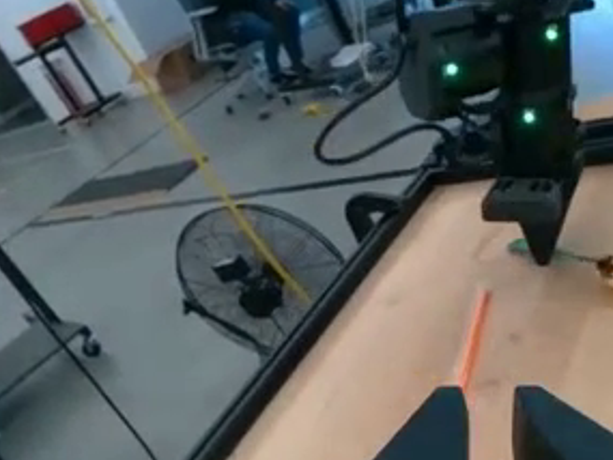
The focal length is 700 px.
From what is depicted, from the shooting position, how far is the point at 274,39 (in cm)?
545.1

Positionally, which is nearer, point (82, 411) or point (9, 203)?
point (82, 411)

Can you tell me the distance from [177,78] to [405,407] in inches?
259.61

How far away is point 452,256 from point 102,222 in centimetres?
445.2

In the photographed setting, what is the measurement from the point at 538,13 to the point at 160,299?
3028mm

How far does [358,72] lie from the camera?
498.1 cm

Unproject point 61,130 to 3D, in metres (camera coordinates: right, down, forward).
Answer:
(-2.250, -0.914, 7.061)

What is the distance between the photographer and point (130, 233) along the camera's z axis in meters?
4.42

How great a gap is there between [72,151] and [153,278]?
3557 millimetres

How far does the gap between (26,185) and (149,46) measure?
1643 millimetres

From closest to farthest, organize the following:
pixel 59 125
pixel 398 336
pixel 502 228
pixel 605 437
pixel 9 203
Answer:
1. pixel 605 437
2. pixel 398 336
3. pixel 502 228
4. pixel 9 203
5. pixel 59 125

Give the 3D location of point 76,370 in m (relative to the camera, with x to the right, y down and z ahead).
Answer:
(-0.978, 0.616, 3.154)

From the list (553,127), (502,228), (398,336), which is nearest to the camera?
(553,127)

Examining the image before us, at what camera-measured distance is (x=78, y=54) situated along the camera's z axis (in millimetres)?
6948

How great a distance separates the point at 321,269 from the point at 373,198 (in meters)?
1.14

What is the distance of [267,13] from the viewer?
529.0cm

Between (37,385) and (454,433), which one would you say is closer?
(454,433)

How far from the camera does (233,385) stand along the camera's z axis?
7.995 ft

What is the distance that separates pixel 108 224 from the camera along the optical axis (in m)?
4.81

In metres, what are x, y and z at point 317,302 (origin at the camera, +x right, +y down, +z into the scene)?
(0.013, 0.073, 0.705)

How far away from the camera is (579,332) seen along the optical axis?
0.50 m

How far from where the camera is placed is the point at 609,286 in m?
0.52
